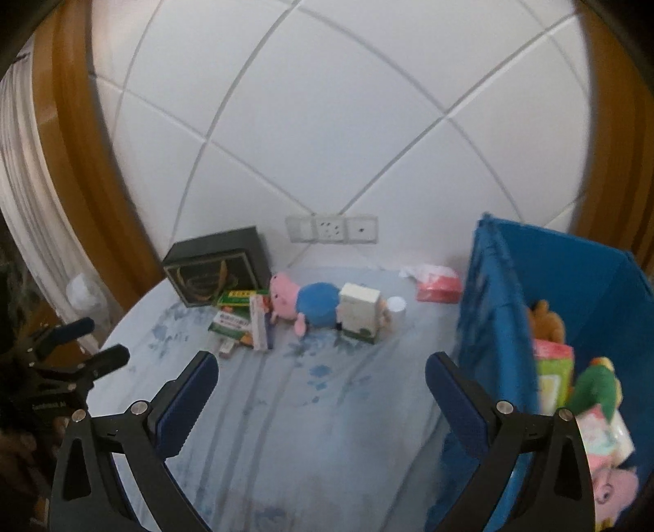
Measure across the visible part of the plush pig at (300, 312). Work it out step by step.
Real span ≈ 11.8 cm
Endpoints: (296, 334), (307, 284)
Apparent span = √((307 − 296)² + (334 − 284)²) = 51 px
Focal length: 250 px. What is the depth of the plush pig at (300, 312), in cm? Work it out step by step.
Distance from the camera = focal length × real span ÷ apparent span = 250 × 11.8 ÷ 51 = 57.8 cm
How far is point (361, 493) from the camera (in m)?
0.312
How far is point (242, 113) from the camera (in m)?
0.502
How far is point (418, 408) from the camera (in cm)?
41.6
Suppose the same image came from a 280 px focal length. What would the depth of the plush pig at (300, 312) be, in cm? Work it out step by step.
Distance from the camera = focal length × real span ÷ apparent span = 280 × 11.8 ÷ 51 = 64.8 cm
